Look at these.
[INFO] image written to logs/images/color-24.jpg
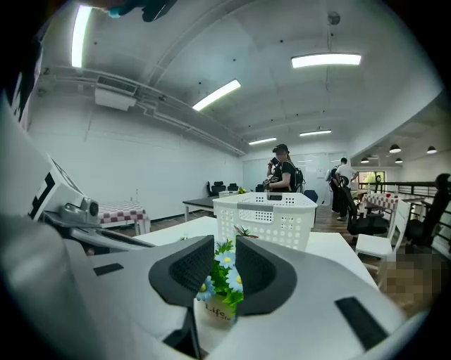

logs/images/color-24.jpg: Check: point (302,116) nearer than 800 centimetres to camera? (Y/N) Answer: Y
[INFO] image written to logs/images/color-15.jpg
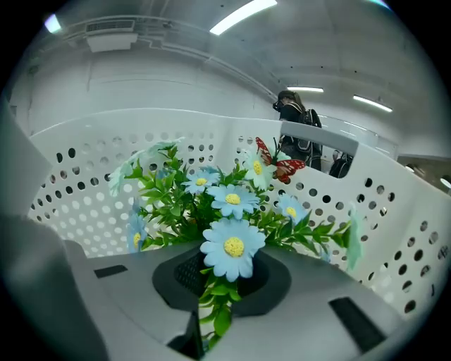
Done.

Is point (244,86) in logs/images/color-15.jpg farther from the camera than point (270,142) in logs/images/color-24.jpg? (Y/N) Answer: N
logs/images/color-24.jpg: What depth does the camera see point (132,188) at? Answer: ~213 centimetres
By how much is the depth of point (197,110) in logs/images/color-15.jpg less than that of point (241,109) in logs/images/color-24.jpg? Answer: 87 centimetres
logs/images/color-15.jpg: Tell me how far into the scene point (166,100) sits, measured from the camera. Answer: ~197 centimetres
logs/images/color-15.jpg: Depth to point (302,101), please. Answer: ~322 centimetres
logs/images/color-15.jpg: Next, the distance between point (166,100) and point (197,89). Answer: ~88 centimetres
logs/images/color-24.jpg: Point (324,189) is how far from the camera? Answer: ~370 centimetres
